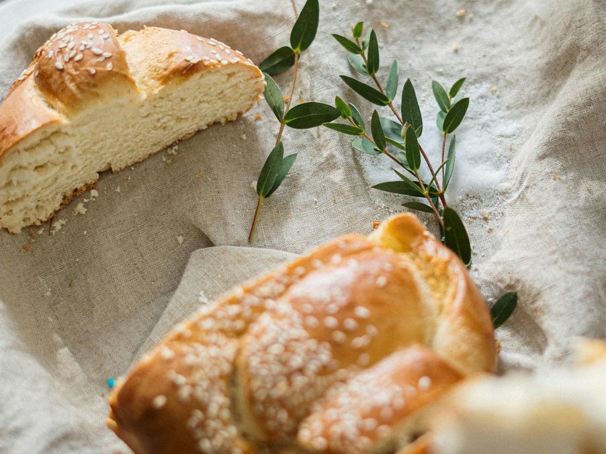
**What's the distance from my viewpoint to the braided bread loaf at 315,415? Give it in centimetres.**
That's 41.3 centimetres.

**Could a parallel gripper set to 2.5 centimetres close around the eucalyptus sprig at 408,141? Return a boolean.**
false

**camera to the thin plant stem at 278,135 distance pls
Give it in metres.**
0.531 metres or so.

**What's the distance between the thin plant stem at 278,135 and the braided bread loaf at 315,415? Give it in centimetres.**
Close to 17.3 centimetres.

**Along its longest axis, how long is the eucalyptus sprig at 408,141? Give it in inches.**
5.8 inches or so.

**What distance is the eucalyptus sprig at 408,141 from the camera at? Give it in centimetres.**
Around 51.0 centimetres.

